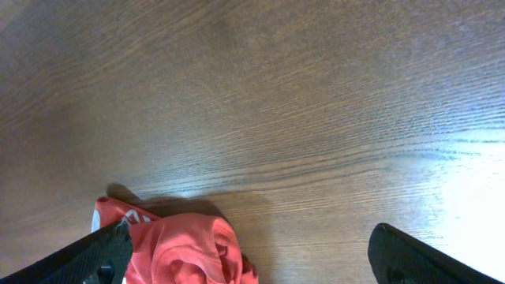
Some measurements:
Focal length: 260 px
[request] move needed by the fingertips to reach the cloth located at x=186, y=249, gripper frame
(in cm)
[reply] Head 6.8 cm left, 14.6 cm down and 12.6 cm forward.
